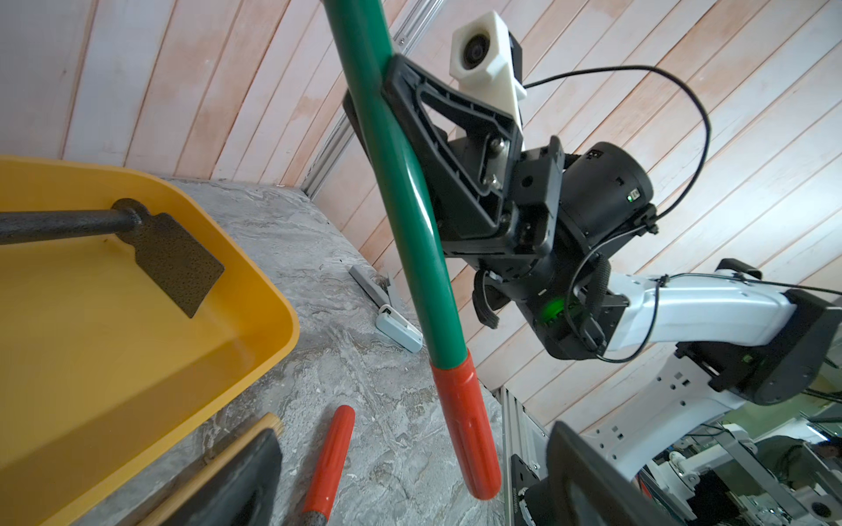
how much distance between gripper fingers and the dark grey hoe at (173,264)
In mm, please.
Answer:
332 mm
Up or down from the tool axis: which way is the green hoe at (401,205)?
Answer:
up
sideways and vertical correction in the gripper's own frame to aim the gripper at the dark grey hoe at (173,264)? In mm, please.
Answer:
250 mm left, then 47 mm down
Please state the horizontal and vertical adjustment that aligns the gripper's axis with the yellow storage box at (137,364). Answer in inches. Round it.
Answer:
9 in left, then 4 in down
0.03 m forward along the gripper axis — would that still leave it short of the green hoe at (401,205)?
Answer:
yes
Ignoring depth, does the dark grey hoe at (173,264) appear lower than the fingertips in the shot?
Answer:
no
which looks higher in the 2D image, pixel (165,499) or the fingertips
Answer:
the fingertips
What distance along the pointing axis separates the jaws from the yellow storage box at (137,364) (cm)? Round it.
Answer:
13 cm
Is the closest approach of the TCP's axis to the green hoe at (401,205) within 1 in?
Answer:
no
